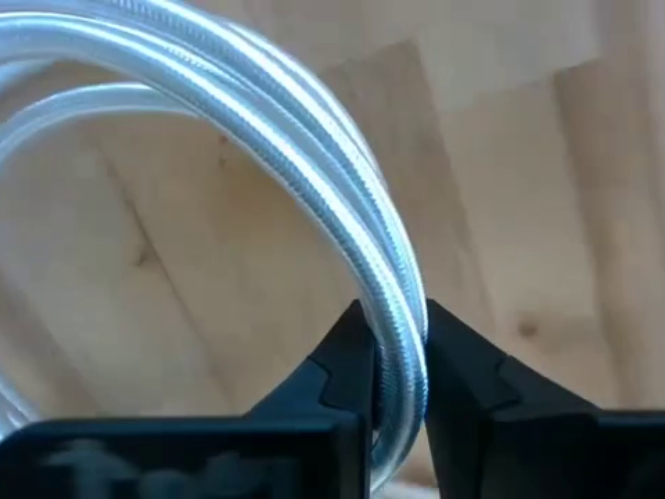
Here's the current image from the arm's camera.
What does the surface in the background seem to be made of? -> It seems to be made of light-coloured wood.
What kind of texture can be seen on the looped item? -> A fine braided or ribbed texture
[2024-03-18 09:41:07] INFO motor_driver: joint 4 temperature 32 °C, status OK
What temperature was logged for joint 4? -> 32 °C
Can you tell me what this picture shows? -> A black gripper is closed around a shiny, silvery-white coil of tubing or cable above a wooden surface.
Out of the spot at pixel column 651, row 72 and the white coil at column 389, row 297, which is closer in? Answer in a sentence. -> That's the white coil at column 389, row 297.
What's the additional depth of the spot at pixel column 564, row 140 compared with the spot at pixel column 377, row 390 in millimetres? Tell me briefly. -> Just about 33 millimetres.
